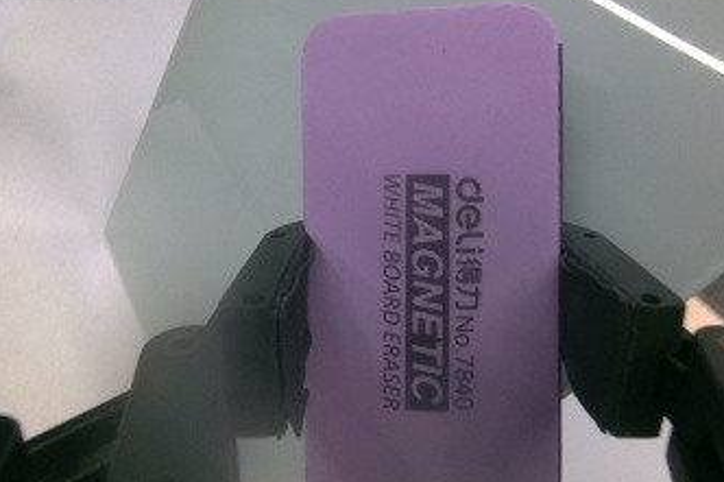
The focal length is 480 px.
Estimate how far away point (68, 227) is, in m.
0.271
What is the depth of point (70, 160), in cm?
30.4
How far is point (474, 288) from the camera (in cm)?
8.3
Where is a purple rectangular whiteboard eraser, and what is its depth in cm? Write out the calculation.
Pixel: (432, 81)
Edges: (317, 247), (557, 247)
Span in the image = 557 − 317 = 240 px
Real span ≈ 4.3 cm
Depth = focal length × real span / span in the image = 480 × 4.3 / 240 = 8.6 cm
